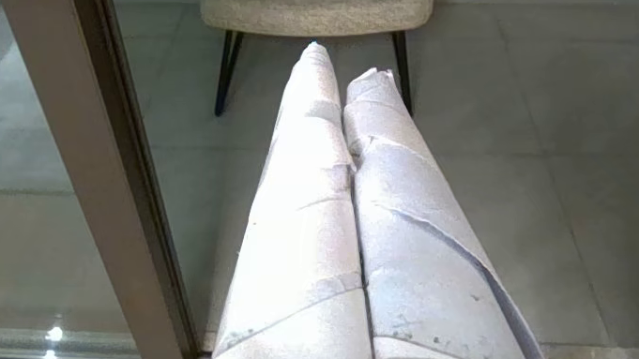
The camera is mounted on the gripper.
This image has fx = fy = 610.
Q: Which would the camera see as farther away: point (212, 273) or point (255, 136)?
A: point (255, 136)
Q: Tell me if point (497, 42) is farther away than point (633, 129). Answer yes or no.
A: Yes.
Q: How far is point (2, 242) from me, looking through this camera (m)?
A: 0.95
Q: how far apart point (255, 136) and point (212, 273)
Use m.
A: 0.47
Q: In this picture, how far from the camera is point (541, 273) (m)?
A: 1.46
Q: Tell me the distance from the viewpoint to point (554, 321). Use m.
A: 1.38
